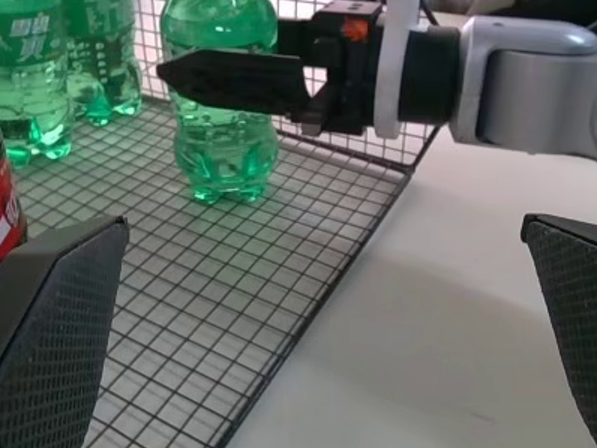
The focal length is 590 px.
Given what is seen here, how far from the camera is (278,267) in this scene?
0.30 meters

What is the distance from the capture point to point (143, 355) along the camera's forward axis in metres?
0.25

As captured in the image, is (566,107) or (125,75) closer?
(566,107)

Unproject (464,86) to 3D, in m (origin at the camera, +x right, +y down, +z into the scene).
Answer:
(0.071, -0.059, 0.252)

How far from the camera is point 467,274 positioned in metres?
0.31

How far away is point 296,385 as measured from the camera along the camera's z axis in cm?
25.0

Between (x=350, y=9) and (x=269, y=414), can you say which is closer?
(x=269, y=414)

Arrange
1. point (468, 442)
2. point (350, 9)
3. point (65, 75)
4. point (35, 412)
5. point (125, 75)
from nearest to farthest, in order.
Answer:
1. point (35, 412)
2. point (468, 442)
3. point (350, 9)
4. point (65, 75)
5. point (125, 75)

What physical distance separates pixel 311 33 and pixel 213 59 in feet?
0.16

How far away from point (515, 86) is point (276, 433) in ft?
0.56

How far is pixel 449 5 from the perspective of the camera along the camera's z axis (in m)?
0.77

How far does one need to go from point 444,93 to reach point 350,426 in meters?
0.14

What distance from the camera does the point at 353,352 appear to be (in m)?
0.27

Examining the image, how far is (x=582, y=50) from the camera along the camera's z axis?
0.24m

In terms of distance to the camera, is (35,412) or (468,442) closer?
(35,412)

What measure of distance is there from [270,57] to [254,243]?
10.5 cm

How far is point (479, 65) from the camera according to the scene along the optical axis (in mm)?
248

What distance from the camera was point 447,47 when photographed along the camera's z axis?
25.4 centimetres

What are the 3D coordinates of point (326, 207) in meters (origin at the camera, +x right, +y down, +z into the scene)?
(0.016, -0.010, 0.353)

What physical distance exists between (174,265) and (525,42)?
0.19 metres

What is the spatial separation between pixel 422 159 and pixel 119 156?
0.20m

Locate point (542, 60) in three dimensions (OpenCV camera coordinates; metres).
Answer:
(0.098, -0.066, 0.239)

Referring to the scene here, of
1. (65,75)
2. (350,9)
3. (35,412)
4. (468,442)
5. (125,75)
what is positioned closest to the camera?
(35,412)
